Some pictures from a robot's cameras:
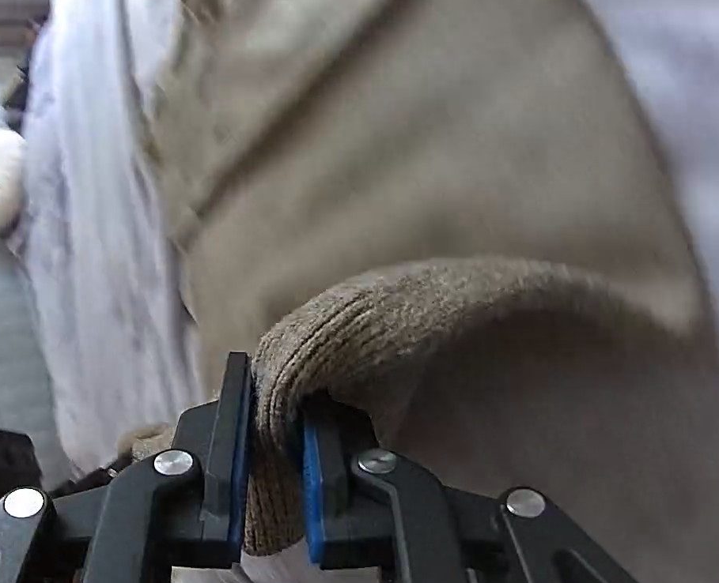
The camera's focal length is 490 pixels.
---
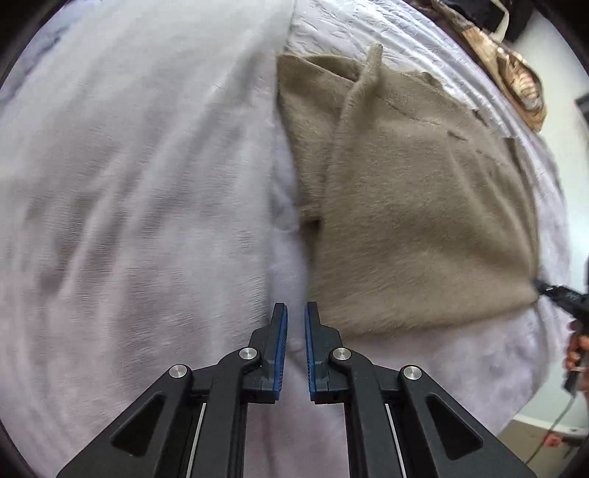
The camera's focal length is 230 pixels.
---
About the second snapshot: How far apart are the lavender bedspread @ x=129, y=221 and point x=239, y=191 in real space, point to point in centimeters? 6.4
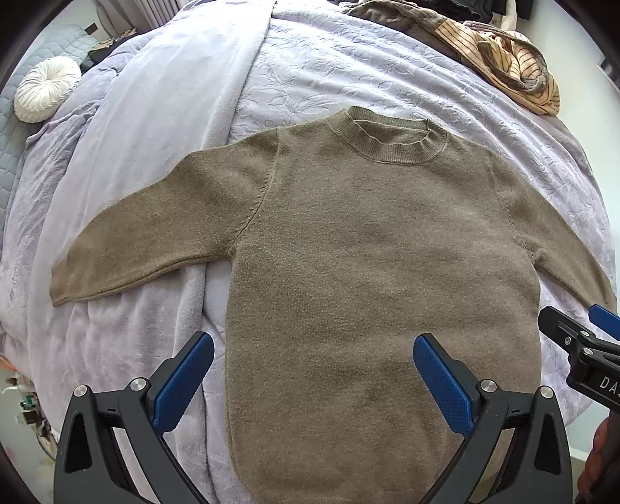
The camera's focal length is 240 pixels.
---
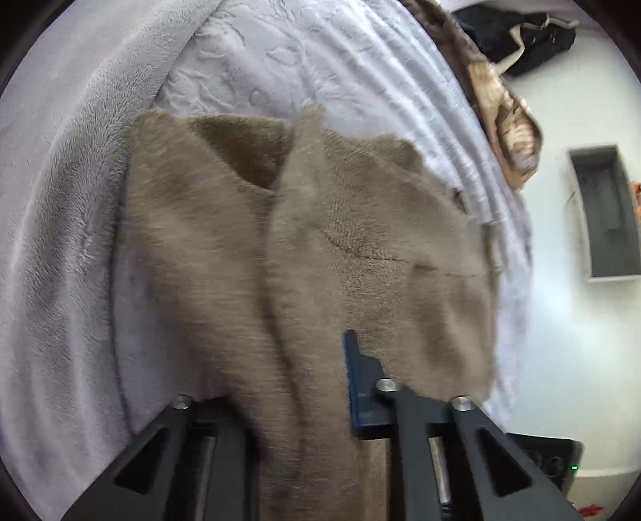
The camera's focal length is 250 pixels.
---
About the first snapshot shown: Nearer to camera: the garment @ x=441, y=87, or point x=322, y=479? point x=322, y=479
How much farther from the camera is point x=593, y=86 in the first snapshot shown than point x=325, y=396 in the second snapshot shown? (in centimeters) 7.9
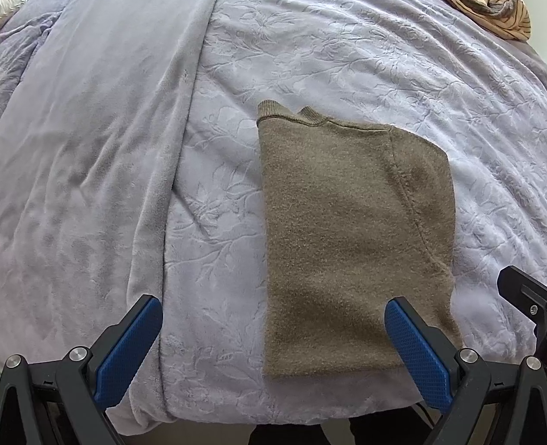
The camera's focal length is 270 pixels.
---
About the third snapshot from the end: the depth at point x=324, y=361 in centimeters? 22.2
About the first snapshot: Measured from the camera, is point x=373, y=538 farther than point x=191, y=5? No
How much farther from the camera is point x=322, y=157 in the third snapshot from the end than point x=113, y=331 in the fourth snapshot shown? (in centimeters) 21.1
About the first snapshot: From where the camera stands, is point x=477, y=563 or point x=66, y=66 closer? point x=477, y=563
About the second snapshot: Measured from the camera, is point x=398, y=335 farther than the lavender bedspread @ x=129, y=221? Yes
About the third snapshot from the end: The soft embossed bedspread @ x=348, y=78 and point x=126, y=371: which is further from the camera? soft embossed bedspread @ x=348, y=78
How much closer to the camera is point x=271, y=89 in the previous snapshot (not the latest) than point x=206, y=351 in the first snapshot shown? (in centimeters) 28.4
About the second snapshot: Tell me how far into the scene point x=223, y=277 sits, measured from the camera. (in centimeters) 11.0
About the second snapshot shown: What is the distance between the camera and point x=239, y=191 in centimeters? 12.2
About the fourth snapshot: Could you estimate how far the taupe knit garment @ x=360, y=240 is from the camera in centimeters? 15.2
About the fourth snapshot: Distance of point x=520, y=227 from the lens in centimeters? 46.0
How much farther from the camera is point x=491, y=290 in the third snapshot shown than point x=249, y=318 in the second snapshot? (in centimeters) 12.3
